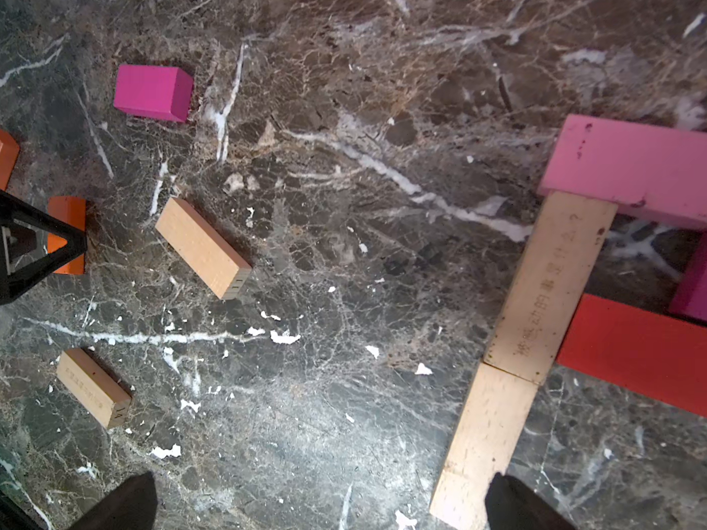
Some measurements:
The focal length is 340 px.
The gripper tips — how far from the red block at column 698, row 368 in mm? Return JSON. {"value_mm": 146}
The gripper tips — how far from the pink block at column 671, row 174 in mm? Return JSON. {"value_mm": 166}
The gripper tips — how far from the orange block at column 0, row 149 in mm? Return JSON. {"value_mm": 419}
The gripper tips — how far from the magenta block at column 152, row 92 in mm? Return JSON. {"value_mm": 258}
